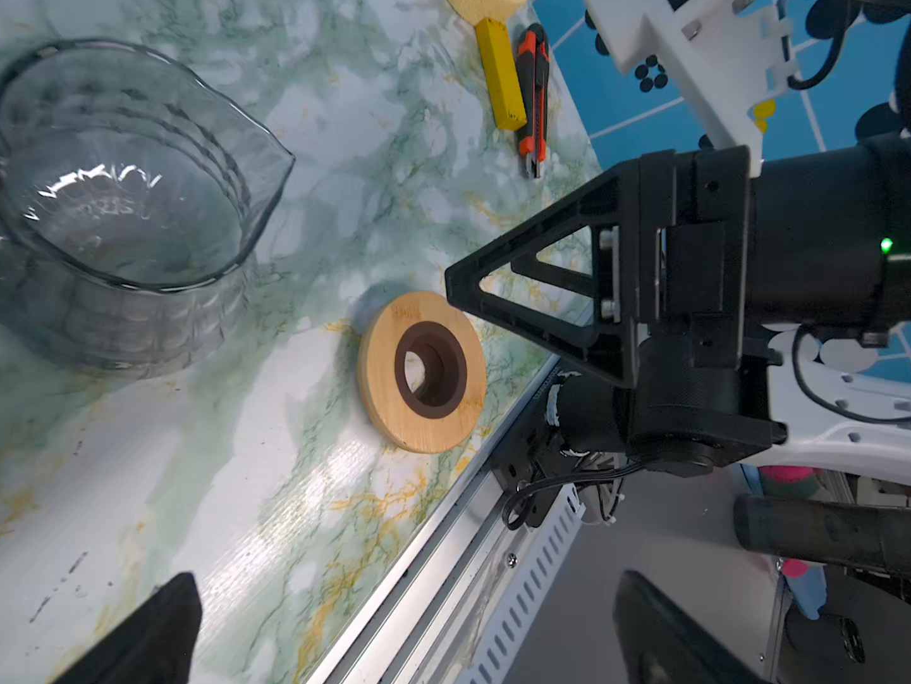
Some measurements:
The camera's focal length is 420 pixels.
Aiming the tool tip at the orange cutter at pixel x=531, y=97 without moving forward requires 128 mm right and 107 mm up.
The axial distance from the jaws to the orange cutter at pixel x=531, y=97 is 407 mm.
